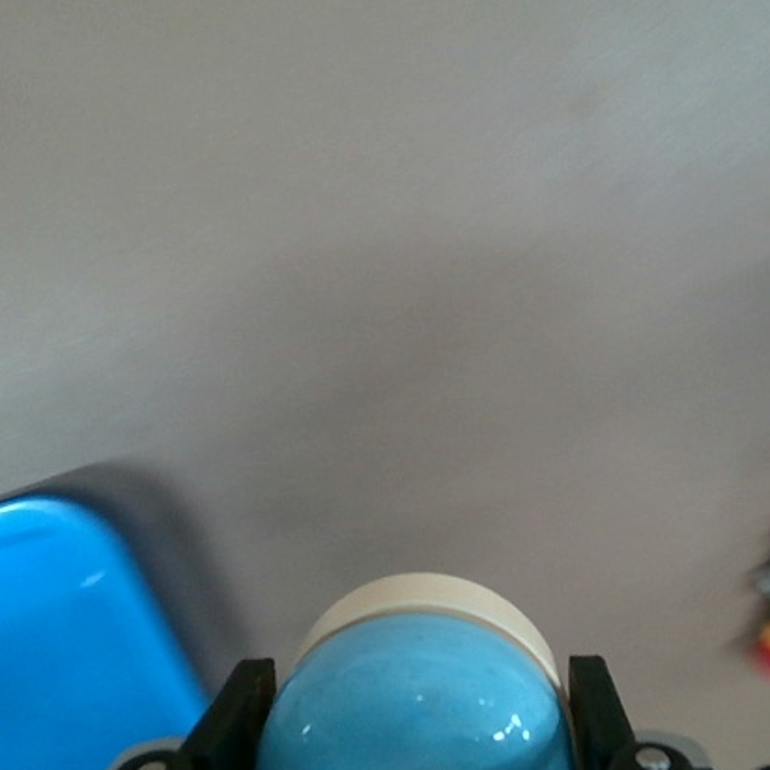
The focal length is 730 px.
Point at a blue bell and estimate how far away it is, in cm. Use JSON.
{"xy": [417, 729], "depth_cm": 12.1}
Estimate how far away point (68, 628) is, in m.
0.342
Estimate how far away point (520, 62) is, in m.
0.271
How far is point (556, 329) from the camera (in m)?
0.298
